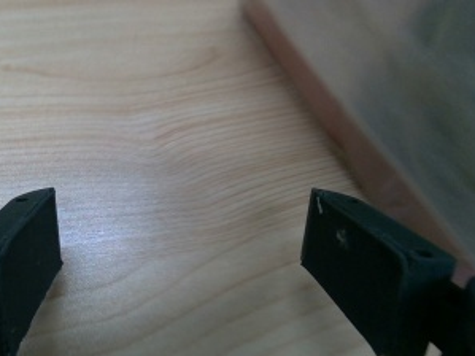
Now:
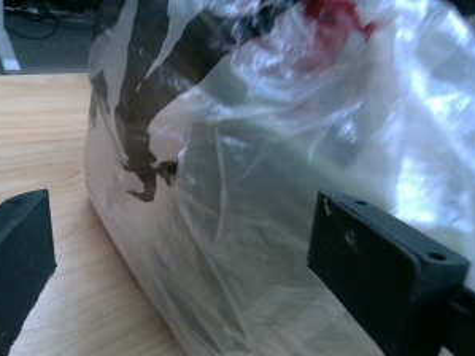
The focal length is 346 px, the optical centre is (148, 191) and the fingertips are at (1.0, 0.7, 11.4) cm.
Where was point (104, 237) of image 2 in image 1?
[270, 73]
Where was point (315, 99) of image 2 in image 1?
out of view
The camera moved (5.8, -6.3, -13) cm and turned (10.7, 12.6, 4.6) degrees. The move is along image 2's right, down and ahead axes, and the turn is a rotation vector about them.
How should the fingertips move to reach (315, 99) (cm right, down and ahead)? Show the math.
In image 1: out of view, so can't triangulate
Depth by eye ≈ 13.2 cm
Right of the camera = (x - centre x) × depth / focal length = (315 - 148) × 13.2 / 346 = 6.4 cm
Down from the camera = (y - centre y) × depth / focal length = (99 - 191) × 13.2 / 346 = -3.5 cm
Offset = (right, down, depth) - fingertips = (6.4, -3.5, 13.2) - (1.0, 0.7, 11.4) = (5.4, -4.2, 1.8) cm
Between the fingers? no
